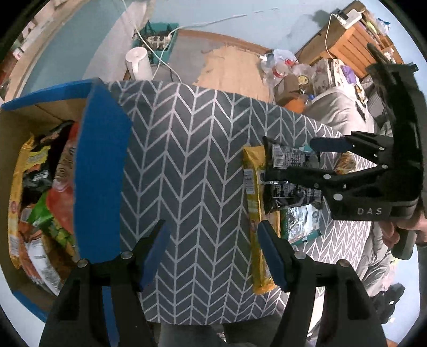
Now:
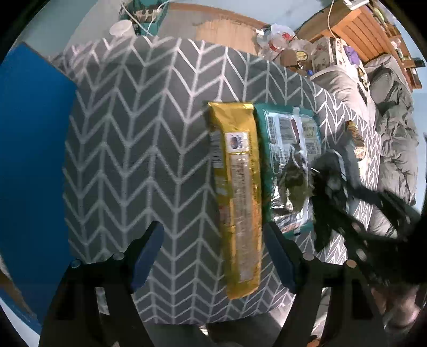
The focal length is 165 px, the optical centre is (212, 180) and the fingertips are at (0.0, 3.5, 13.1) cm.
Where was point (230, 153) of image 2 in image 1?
[259, 184]
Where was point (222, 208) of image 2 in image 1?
[254, 222]
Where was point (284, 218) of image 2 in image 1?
[295, 229]
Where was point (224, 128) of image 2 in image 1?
[255, 167]
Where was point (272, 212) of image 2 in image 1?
[287, 224]
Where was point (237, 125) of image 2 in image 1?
[262, 164]
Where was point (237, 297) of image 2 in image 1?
[261, 294]
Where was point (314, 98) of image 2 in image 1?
[315, 134]
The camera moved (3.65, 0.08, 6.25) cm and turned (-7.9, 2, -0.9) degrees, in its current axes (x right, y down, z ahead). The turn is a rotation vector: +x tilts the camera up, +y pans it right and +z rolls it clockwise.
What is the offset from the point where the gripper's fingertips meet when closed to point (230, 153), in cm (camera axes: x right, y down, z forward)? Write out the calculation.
Same point in image 1: (259, 184)
Lens distortion: too large to triangulate
Depth ~ 13.3 cm
Right of the camera = (x - centre x) * depth / focal length = (230 - 212) * 13.3 / 165 = 1.5 cm
Down from the camera = (y - centre y) * depth / focal length = (153 - 180) * 13.3 / 165 = -2.2 cm
From the fingertips = (right, down, depth) - fingertips = (1.5, -2.2, 13.3) - (0.0, 3.5, 13.1) = (1.5, -5.7, 0.2) cm
Between the fingers? no
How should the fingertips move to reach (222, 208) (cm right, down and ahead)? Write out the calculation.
Same point in image 1: (254, 222)
Lens distortion: too large to triangulate
Depth ~ 14.8 cm
Right of the camera = (x - centre x) * depth / focal length = (222 - 212) * 14.8 / 165 = 0.9 cm
Down from the camera = (y - centre y) * depth / focal length = (208 - 180) * 14.8 / 165 = 2.5 cm
From the fingertips = (right, down, depth) - fingertips = (0.9, 2.5, 14.8) - (0.0, 3.5, 13.1) = (0.9, -1.0, 1.7) cm
Between the fingers? no
